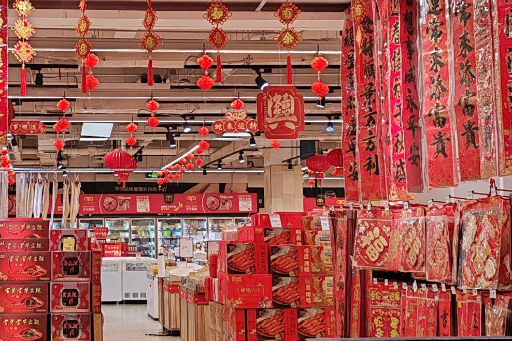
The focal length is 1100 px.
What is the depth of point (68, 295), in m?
10.280
